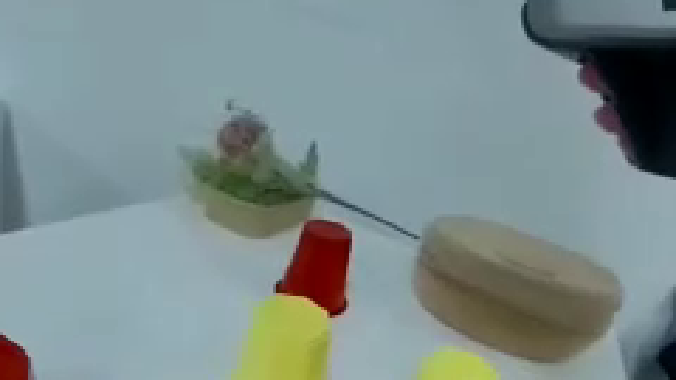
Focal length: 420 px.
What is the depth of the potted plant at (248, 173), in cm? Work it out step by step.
Real size ≈ 17.0 cm
Opposite edges: (197, 149), (311, 204)
Size in pixels = √((311 - 197)² + (204 - 149)²) = 127 px
Depth = focal length · real size / size in pixels = 420 · 17.0 / 127 = 56.2 cm
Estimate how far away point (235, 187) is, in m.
0.544
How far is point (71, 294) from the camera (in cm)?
33.9
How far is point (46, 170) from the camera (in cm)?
70.7
